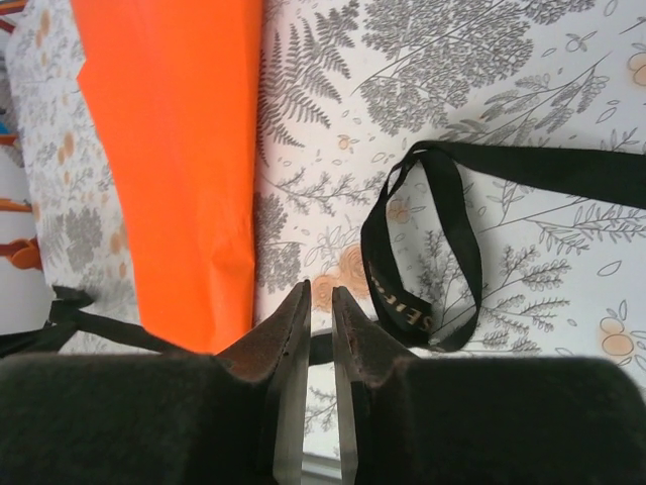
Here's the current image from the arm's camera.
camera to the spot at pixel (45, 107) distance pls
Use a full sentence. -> The distance from the camera to the spot at pixel (45, 107) is 66.3 centimetres.
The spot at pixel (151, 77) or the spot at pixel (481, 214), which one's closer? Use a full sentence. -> Of the spot at pixel (481, 214) and the spot at pixel (151, 77), nearest the camera position is the spot at pixel (481, 214).
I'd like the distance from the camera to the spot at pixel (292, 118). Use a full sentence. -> The spot at pixel (292, 118) appears at a camera distance of 32.2 centimetres.
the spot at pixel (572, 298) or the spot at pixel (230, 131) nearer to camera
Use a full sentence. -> Of the spot at pixel (572, 298) and the spot at pixel (230, 131), the shallower in depth is the spot at pixel (572, 298).
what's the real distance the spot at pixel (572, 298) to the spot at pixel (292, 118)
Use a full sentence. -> The direct distance between the spot at pixel (572, 298) and the spot at pixel (292, 118) works out to 23.4 centimetres.
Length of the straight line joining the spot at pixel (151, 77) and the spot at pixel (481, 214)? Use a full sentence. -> distance from the spot at pixel (151, 77) to the spot at pixel (481, 214) is roughly 31.3 centimetres
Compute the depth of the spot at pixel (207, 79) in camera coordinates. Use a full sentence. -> In camera coordinates, the spot at pixel (207, 79) has a depth of 32.1 centimetres.
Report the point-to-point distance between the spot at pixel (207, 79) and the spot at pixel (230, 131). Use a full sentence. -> A string stretched from the spot at pixel (207, 79) to the spot at pixel (230, 131) would measure 4.7 centimetres.
